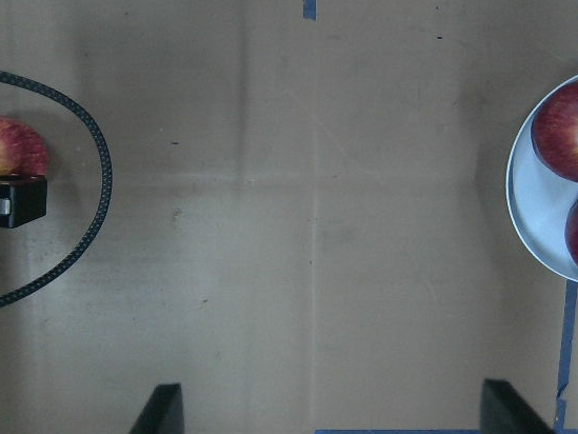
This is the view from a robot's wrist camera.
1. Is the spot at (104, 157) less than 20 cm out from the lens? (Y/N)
N
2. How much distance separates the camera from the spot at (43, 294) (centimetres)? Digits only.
44.0
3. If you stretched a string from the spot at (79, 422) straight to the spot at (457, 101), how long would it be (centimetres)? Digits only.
44.7
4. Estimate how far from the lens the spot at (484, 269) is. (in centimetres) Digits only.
43.1
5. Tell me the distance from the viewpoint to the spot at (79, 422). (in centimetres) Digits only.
45.5
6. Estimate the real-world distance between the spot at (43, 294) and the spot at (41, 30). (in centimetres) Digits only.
22.8
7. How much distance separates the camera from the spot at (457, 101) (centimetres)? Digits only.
41.1
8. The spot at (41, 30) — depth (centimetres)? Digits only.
40.8
